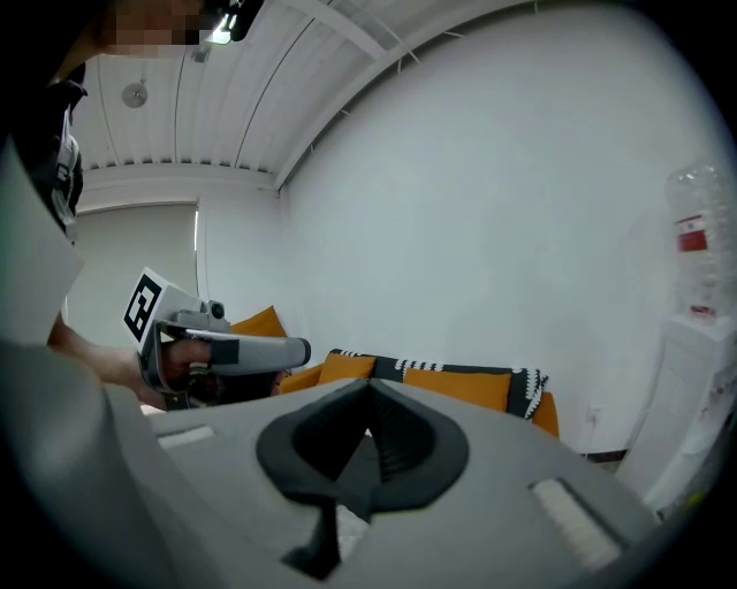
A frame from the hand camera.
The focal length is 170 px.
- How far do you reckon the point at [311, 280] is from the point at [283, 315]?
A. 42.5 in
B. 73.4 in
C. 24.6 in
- C.
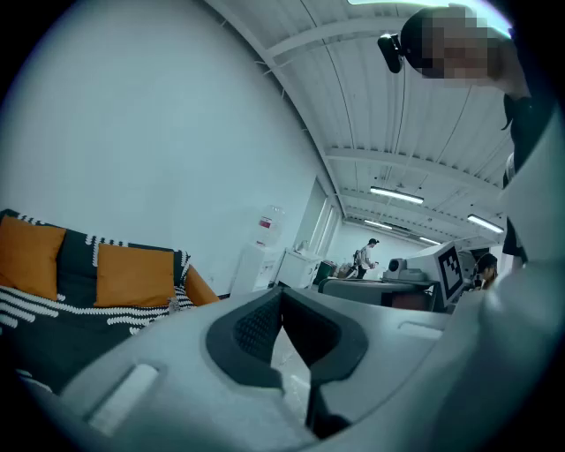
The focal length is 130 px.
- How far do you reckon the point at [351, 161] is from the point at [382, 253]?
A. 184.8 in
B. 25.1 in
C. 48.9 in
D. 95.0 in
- A.
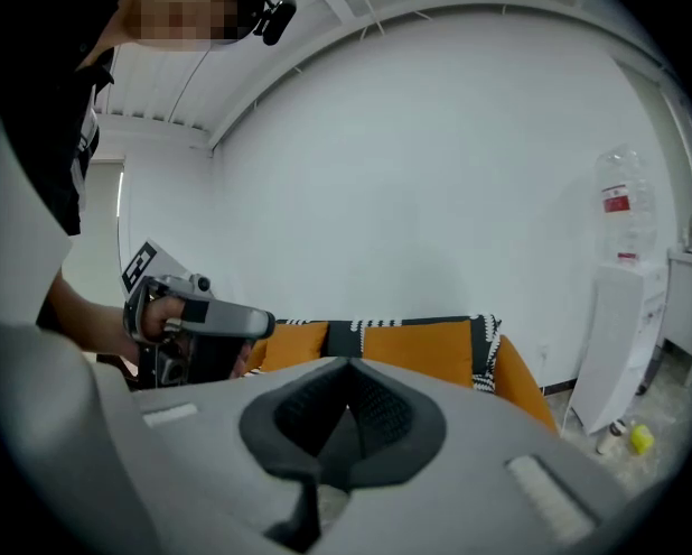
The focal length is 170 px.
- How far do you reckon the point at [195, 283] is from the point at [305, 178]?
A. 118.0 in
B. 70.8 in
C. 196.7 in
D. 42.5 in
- D.
